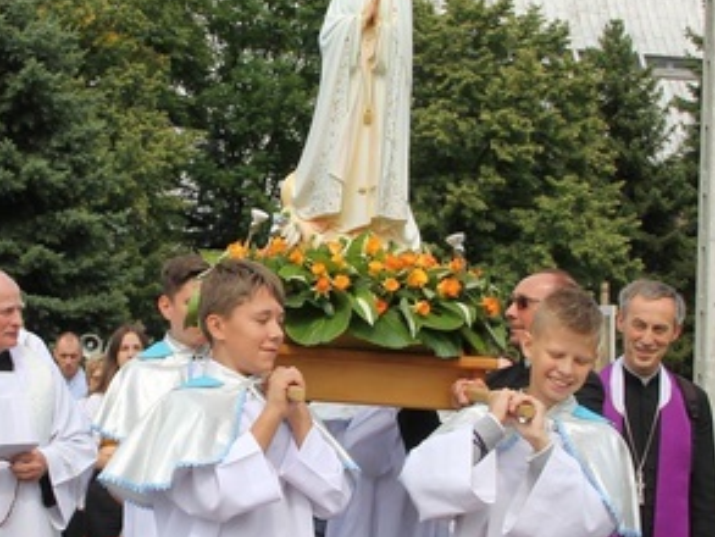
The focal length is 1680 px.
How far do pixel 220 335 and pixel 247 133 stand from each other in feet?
112

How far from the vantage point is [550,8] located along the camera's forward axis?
53.8 m

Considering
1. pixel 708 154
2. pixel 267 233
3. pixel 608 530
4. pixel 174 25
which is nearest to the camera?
pixel 608 530

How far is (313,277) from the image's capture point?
5796mm

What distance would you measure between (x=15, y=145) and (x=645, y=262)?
23900 mm

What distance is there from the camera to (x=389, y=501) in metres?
6.60

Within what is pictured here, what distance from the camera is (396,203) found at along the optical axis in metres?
8.25

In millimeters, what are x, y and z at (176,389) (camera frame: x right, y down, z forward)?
(-548, 366, 5063)

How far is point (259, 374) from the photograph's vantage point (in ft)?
16.9

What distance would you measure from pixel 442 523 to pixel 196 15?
33.8m

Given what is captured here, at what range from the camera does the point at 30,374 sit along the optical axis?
660 cm

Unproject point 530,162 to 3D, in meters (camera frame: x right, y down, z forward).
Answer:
(3.77, -2.31, 36.96)

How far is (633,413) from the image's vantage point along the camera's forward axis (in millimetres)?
6826

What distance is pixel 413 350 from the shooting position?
19.4 ft

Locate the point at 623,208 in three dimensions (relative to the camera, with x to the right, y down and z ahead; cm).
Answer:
(636, -142, 4064)

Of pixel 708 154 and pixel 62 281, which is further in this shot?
pixel 62 281

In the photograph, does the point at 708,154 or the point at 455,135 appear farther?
the point at 455,135

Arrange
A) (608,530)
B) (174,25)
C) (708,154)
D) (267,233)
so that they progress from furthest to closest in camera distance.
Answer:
(174,25) → (708,154) → (267,233) → (608,530)

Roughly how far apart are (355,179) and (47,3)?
2051 cm

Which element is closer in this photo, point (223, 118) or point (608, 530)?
point (608, 530)

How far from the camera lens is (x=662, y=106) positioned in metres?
43.4

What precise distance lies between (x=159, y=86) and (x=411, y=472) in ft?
91.7

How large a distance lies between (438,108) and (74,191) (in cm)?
1691
